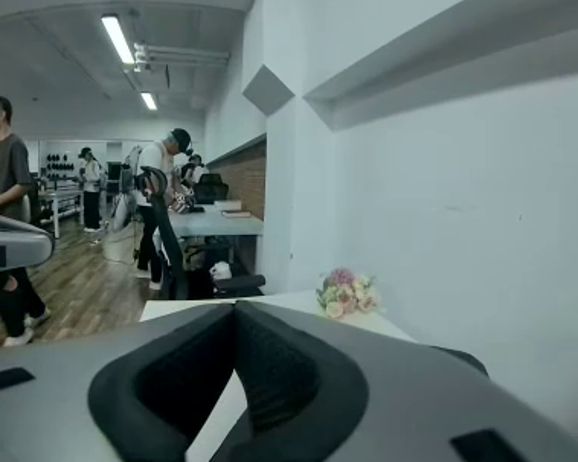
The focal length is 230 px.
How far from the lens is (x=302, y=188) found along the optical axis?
100.7cm

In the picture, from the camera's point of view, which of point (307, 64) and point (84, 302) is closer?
point (307, 64)

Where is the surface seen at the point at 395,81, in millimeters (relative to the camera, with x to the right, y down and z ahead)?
(378, -475, 655)

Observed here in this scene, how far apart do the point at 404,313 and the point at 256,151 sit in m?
1.767

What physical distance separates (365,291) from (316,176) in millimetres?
583

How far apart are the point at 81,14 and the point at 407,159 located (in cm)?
369.9

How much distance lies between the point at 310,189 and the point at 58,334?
1844mm

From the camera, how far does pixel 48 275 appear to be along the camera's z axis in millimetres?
1605

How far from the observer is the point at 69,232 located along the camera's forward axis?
2.917 meters

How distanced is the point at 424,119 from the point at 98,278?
9.092ft

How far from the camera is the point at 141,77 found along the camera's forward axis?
265.3cm

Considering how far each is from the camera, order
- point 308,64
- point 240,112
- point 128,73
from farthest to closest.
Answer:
point 128,73 > point 240,112 > point 308,64

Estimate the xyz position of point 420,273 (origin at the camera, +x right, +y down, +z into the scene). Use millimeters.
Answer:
(400, 137, 689)

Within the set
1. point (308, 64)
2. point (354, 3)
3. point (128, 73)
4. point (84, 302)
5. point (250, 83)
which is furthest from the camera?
point (128, 73)

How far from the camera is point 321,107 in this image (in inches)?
37.72

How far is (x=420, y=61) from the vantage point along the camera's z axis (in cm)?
55.2

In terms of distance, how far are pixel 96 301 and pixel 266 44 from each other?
2.222 metres

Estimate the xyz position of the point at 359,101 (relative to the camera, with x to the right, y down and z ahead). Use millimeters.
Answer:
(298, -501, 827)

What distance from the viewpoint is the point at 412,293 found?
71.7cm

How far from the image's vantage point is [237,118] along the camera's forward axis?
2.160 metres

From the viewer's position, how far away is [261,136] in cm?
159.7

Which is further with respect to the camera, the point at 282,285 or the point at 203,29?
the point at 203,29

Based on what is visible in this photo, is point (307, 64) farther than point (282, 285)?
No
